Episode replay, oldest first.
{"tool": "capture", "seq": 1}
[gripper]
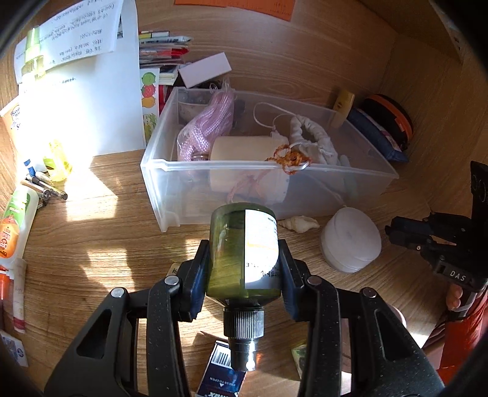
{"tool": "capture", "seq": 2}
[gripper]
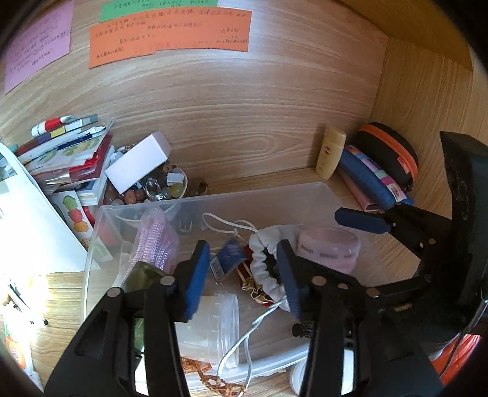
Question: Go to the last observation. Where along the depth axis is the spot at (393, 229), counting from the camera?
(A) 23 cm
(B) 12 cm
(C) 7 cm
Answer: B

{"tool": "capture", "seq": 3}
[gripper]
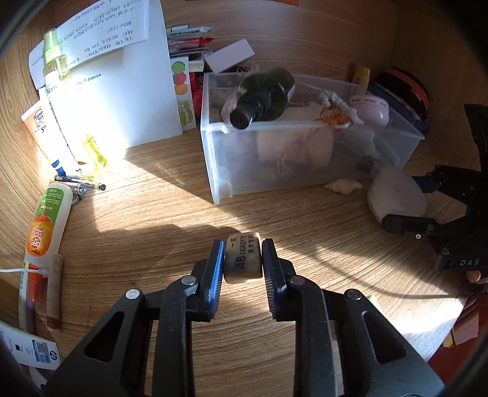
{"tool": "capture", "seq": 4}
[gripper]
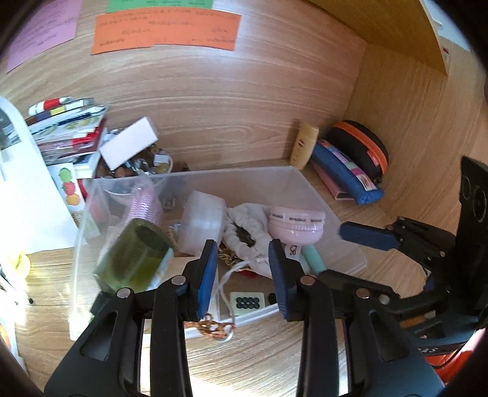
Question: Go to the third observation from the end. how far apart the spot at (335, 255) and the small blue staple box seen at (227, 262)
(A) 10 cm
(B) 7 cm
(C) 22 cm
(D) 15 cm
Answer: A

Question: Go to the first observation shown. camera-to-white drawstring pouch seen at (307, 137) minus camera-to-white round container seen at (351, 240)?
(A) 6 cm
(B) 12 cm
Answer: A

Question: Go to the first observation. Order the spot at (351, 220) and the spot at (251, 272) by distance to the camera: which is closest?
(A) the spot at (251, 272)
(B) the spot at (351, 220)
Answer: A

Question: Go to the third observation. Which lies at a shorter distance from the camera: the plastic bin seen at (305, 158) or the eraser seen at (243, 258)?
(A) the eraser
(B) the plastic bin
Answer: A

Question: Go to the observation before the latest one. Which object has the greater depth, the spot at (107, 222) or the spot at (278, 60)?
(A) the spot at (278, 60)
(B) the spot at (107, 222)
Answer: A

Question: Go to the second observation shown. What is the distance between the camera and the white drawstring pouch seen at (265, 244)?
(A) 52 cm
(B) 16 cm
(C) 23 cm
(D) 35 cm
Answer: B

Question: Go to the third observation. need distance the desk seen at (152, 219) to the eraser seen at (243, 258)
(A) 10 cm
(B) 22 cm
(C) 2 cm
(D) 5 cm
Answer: A

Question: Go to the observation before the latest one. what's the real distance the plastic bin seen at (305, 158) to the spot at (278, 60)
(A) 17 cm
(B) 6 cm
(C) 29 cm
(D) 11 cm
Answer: C

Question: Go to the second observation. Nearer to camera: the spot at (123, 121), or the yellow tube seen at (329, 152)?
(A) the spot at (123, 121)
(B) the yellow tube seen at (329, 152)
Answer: A

